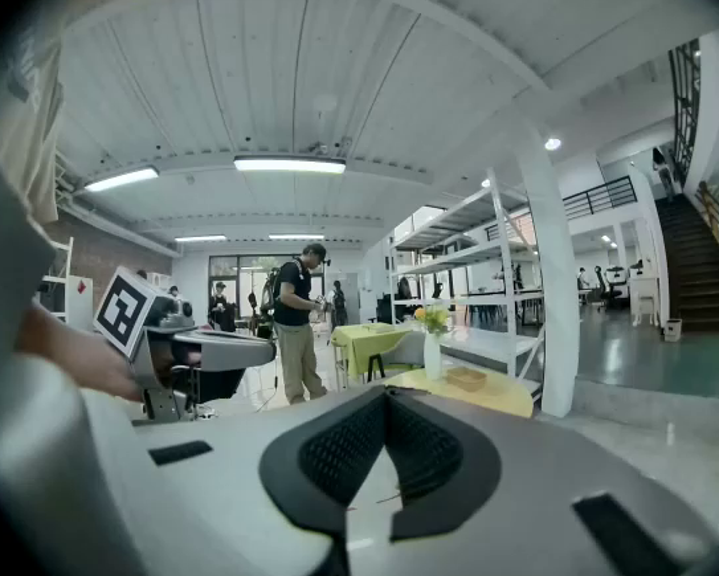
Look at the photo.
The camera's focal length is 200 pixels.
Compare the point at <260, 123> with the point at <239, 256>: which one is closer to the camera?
Between the point at <239, 256> and the point at <260, 123>, the nearer to the camera turns out to be the point at <260, 123>.

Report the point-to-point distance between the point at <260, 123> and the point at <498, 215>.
The point at <498, 215> lies at a distance from the point at <260, 123> of about 2.38 metres.

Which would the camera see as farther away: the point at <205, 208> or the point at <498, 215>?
For the point at <205, 208> versus the point at <498, 215>, the deeper object is the point at <205, 208>.

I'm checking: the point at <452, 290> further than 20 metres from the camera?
No.

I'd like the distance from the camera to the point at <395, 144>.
Looking through the camera, the point at <395, 144> is about 2.07 metres away.

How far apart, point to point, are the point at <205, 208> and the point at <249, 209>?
The point at <205, 208> and the point at <249, 209> sit about 0.85 metres from each other.

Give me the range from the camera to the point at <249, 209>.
The point at <249, 209> lies at roughly 3.53 metres from the camera.

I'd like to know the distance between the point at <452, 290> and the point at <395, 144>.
The actual distance between the point at <452, 290> and the point at <395, 144> is close to 6.32 metres.

